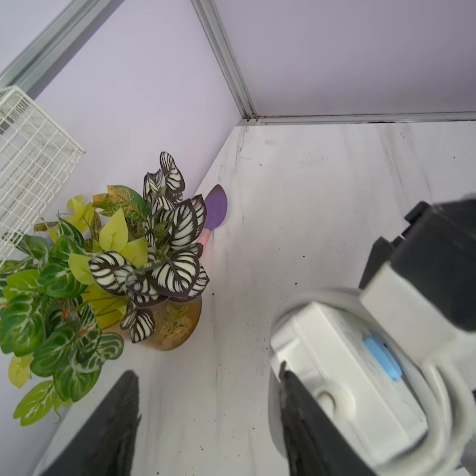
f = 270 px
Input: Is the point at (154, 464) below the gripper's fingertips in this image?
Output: yes
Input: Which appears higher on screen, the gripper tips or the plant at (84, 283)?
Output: the plant at (84, 283)
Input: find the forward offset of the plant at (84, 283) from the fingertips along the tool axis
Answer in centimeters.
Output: around 18.8 centimeters
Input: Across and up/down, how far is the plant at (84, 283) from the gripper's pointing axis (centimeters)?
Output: left by 14.6 centimeters, then down by 9.7 centimeters
